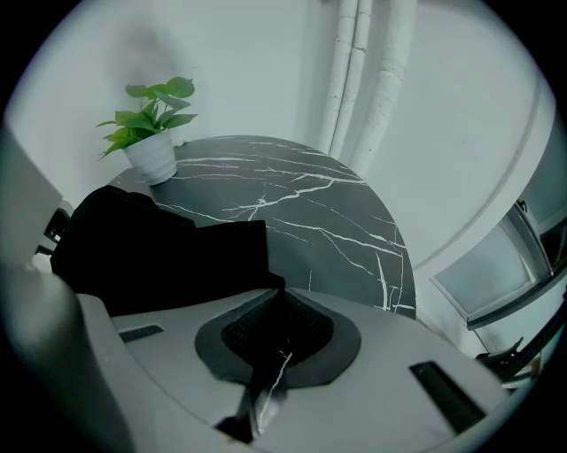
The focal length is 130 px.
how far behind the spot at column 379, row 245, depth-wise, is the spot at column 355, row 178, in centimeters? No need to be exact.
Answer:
12 cm
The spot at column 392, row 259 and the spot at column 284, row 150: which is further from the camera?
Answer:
the spot at column 284, row 150
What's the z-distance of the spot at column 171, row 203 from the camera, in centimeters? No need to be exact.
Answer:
18 cm
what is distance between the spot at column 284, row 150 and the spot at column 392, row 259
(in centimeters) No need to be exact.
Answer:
35 cm
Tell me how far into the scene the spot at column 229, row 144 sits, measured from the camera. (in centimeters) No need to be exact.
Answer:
37 cm
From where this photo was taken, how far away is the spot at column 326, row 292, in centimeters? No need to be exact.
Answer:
11 cm
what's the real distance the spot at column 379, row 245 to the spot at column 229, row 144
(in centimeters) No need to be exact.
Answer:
47 cm
